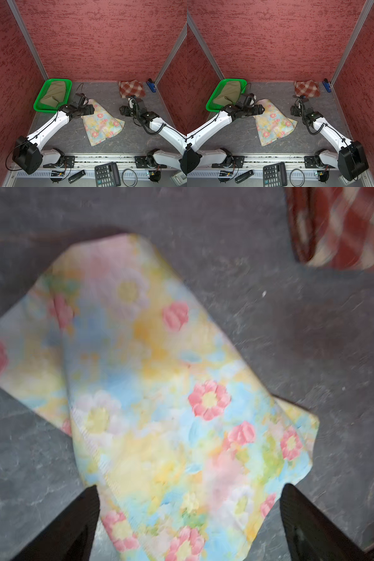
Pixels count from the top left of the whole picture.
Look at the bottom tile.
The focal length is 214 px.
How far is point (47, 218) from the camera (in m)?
0.23
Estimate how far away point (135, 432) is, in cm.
21.4
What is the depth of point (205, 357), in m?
0.25
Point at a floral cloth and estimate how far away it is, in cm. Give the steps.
Location: (151, 384)
Edges: (28, 291), (258, 531)
Size in the image = √((258 − 28)² + (531 − 291)²) = 332 px
Real size ≈ 36.8 cm
Depth = focal length × real size / size in the image = 214 × 36.8 / 332 = 23.7 cm
